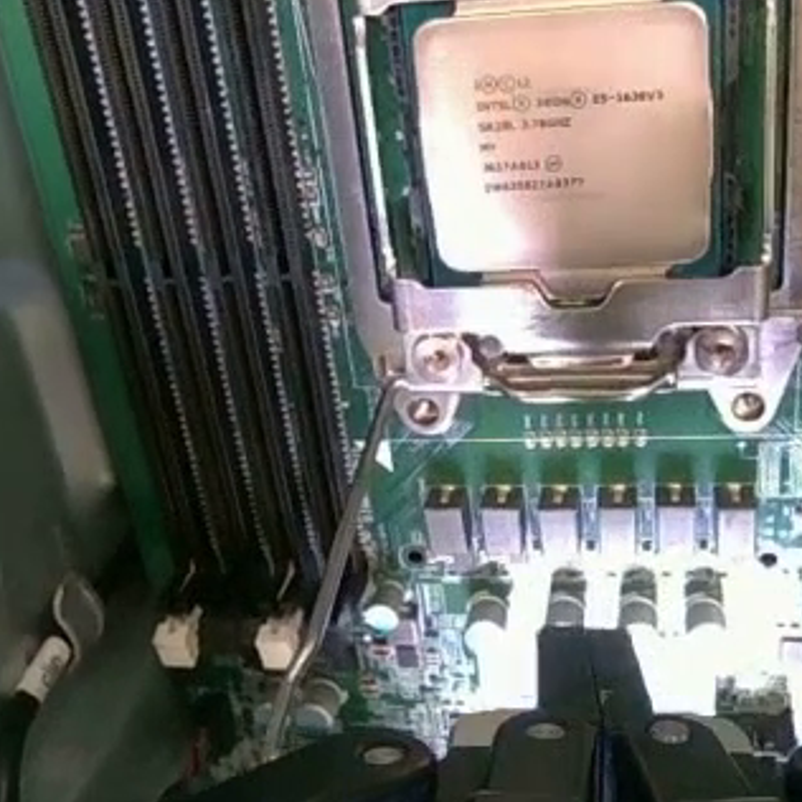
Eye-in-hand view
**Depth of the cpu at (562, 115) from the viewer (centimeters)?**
Looks like 14.6 cm.

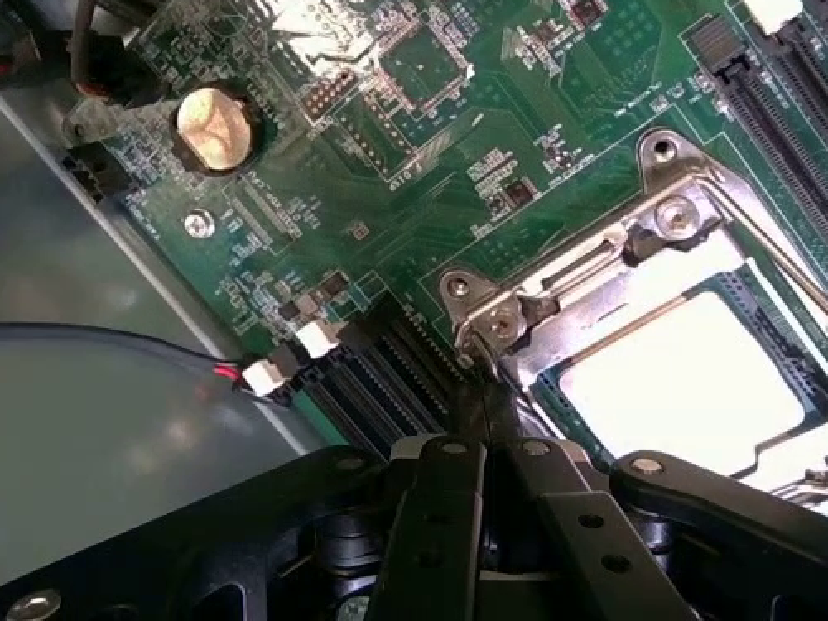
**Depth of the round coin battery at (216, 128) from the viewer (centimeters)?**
Looks like 15.6 cm.

